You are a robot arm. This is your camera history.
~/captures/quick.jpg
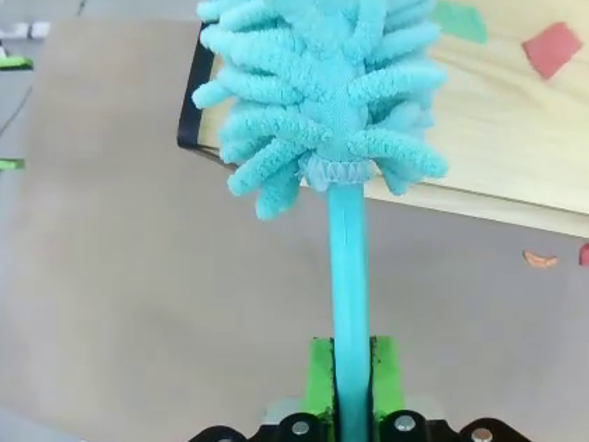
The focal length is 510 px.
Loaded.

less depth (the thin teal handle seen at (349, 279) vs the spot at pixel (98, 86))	the thin teal handle seen at (349, 279)
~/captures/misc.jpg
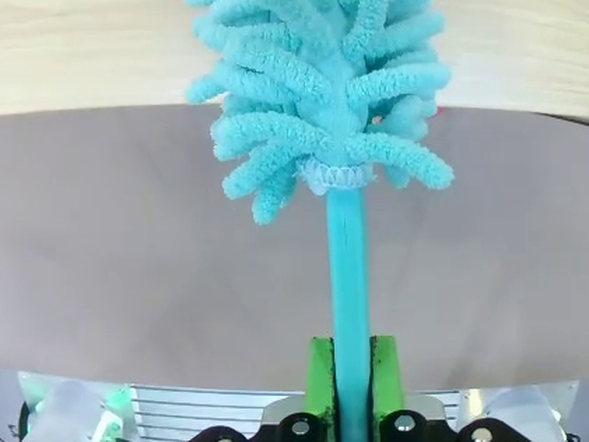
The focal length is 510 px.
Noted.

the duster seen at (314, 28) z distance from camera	106mm
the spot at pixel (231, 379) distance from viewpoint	666mm
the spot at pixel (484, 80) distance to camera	220mm
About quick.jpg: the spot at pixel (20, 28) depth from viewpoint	1625mm
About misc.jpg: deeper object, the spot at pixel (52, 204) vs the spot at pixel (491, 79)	the spot at pixel (52, 204)
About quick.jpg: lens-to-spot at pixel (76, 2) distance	1596mm
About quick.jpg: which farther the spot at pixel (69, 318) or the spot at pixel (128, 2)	the spot at pixel (128, 2)
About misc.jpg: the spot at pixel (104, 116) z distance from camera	573mm
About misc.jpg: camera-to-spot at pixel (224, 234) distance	608mm
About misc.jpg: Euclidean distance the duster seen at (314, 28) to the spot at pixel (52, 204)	594mm
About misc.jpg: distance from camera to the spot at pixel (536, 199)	582mm
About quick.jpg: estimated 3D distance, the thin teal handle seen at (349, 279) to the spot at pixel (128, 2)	1739mm
